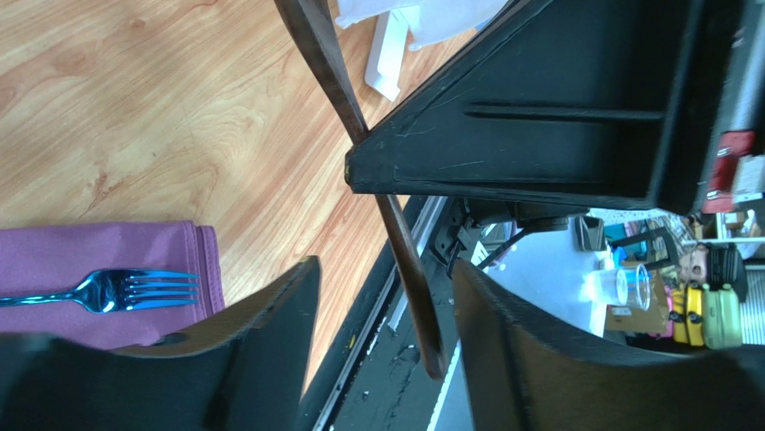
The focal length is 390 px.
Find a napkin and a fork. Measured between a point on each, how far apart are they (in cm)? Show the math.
Napkin: at (51, 255), depth ≈ 19.7 cm
Fork: at (115, 289), depth ≈ 21.3 cm
Difference in the image plane ≈ 3.0 cm
Depth difference = 21.3 − 19.7 = 1.6 cm
Distance = √(difference in the image plane² + depth difference²) = √(3.0² + 1.6²) = 3.4 cm
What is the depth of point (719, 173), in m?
0.09
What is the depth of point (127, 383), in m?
0.04
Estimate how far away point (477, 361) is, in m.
0.11
